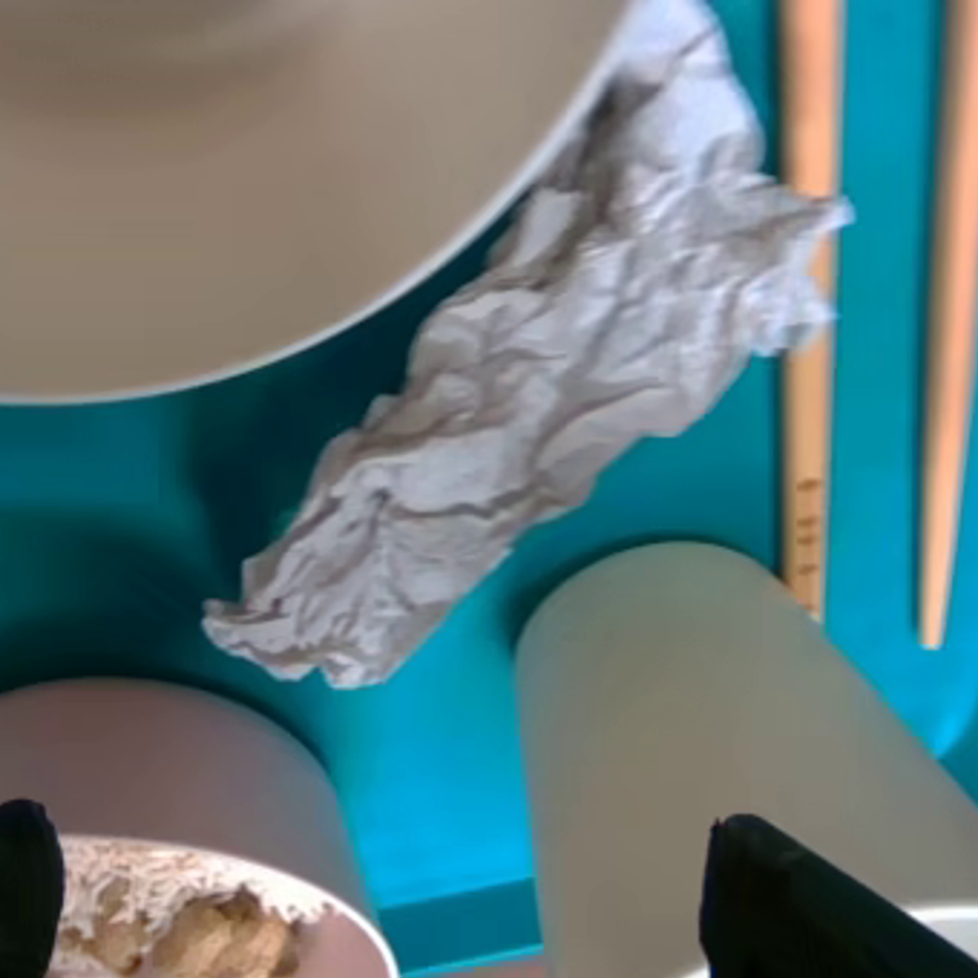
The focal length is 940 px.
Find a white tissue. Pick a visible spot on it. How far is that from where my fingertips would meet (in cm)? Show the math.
Where the fingertips would meet: pixel (375, 851), depth: about 9.5 cm
White tissue: pixel (648, 286), depth: about 11.8 cm
Forward = object depth - fingertip depth = 11.8 - 9.5 = 2.3 cm
Right of the fingertips: about 3.4 cm
Down from the fingertips: about -6.3 cm
Straight-line distance = sqrt(forward^2 + right^2 + down^2) = sqrt(2.3^2 + 3.4^2 + (-6.3)^2) = 7.5 cm
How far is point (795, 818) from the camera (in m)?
0.126
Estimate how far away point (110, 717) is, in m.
0.176
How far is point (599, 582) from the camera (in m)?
0.175
